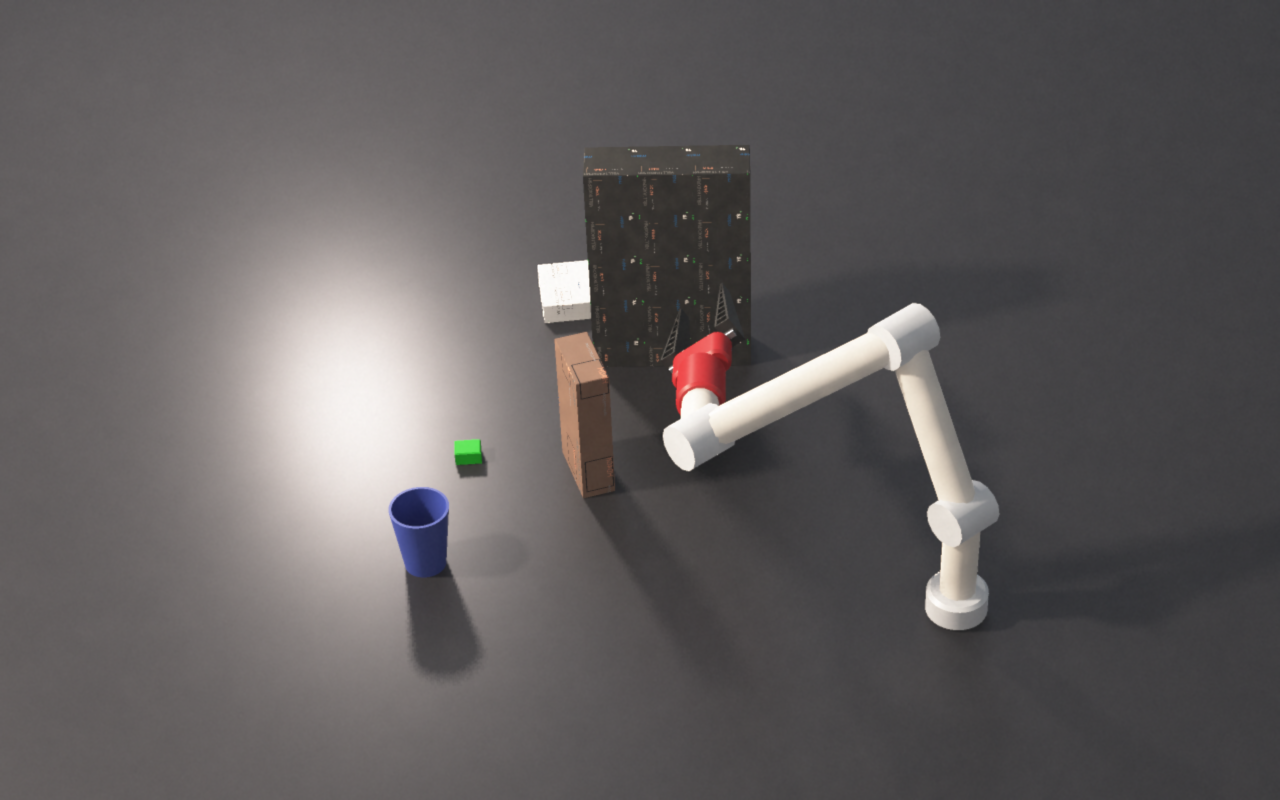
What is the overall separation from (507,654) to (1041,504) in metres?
0.649

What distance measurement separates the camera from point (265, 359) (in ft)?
10.023

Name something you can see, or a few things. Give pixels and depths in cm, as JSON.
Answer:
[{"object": "block", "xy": [468, 452], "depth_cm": 288.0}]

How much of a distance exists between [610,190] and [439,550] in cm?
47.3

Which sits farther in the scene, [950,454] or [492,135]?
[492,135]

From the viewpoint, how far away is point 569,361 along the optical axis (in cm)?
275.6

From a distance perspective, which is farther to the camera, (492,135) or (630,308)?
(492,135)

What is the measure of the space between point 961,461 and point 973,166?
86.7cm

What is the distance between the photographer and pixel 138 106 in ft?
11.501

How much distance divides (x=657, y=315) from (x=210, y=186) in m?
0.749

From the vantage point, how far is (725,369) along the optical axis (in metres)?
2.665

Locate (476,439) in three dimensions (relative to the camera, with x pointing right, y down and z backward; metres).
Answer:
(-0.196, 0.047, -2.897)

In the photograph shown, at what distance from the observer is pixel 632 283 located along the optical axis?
2934 millimetres

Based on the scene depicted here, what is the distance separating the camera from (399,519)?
8.979ft

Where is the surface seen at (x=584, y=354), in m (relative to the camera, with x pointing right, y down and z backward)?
(-0.063, -0.052, -2.765)

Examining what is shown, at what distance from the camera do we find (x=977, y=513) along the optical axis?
8.410 feet

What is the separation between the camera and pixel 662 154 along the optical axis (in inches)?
112.59
